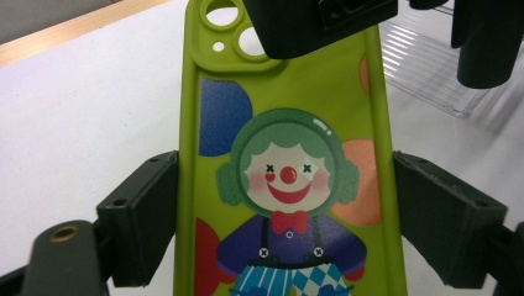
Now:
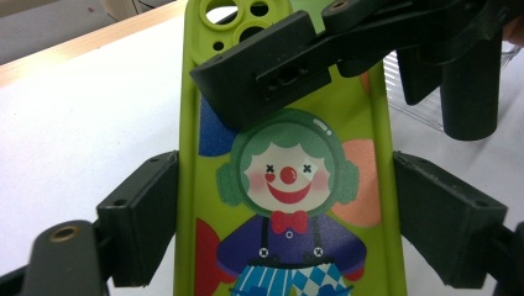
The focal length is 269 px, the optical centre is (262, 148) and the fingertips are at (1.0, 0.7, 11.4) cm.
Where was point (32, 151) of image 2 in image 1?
[36, 132]
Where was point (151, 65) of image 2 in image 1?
[155, 47]
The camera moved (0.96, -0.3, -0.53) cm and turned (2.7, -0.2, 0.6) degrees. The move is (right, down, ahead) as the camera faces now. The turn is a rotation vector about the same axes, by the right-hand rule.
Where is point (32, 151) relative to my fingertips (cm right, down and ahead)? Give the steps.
Match in image 1: (36, 132)
Lens distortion: small
Without the rotation = (36, 132) rotated by (-2.7, 0.2, -0.6) degrees = (38, 147)
Shift in x = 38 − 32 = 6 px, too small to triangulate
Estimated depth ≈ 23.2 cm
Right of the camera ≈ -20.0 cm
Down from the camera ≈ 0.2 cm
From the fingertips = (right, down, depth) − fingertips = (-20.0, 0.2, 23.2) − (1.0, 0.7, 11.4) = (-21.0, -0.5, 11.8) cm
Between the fingers? no
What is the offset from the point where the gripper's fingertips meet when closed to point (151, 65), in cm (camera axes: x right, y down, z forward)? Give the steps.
Match in image 1: (155, 47)
Lens distortion: small
Without the rotation = (155, 47) rotated by (-2.7, 0.2, -0.6) degrees = (157, 62)
Shift in x = 157 − 151 = 6 px, too small to triangulate
Estimated depth ≈ 30.7 cm
Right of the camera = (x − centre x) × depth / focal length = (151 − 262) × 30.7 / 269 = -12.7 cm
Down from the camera = (y − centre y) × depth / focal length = (65 − 148) × 30.7 / 269 = -9.5 cm
From the fingertips = (right, down, depth) − fingertips = (-12.7, -9.5, 30.7) − (1.0, 0.7, 11.4) = (-13.7, -10.2, 19.3) cm
Between the fingers? no
